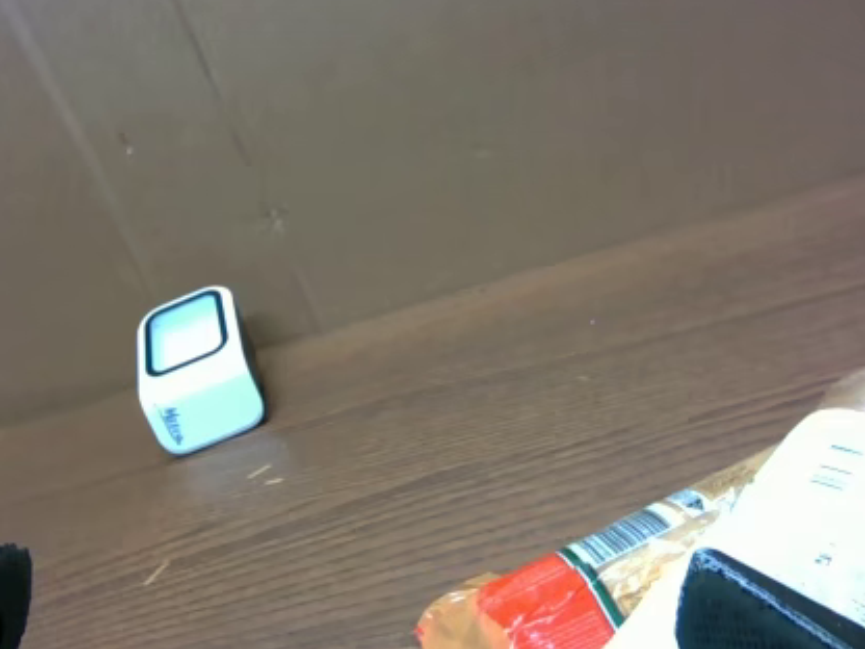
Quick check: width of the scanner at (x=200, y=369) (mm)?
Roughly 96 mm.
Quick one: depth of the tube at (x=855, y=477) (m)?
Roughly 0.222 m.
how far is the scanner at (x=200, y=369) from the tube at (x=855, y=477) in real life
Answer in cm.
Roughly 42.0 cm.
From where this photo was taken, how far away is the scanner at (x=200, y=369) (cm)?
Roughly 53.0 cm.
